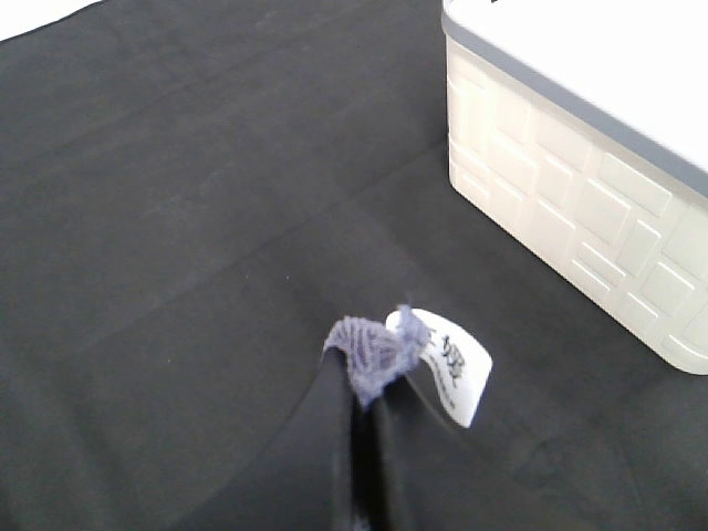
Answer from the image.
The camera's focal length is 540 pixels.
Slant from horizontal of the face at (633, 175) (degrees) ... 85
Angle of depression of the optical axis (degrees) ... 57
